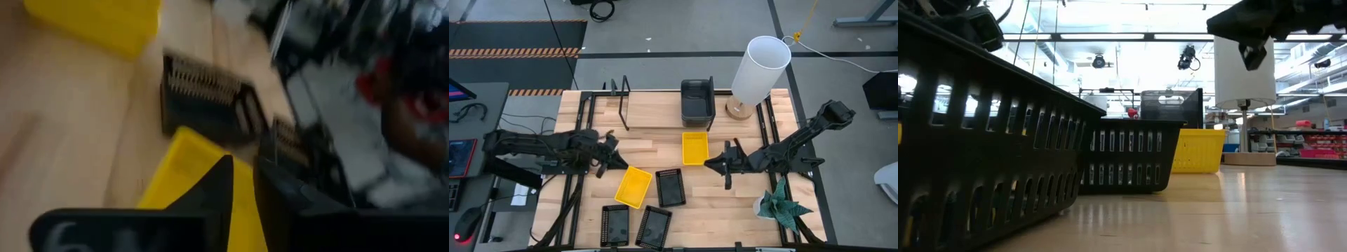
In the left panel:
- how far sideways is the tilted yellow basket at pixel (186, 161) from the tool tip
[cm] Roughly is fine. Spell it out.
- Left: five centimetres
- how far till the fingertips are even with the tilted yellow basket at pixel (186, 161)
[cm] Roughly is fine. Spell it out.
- Thirteen centimetres
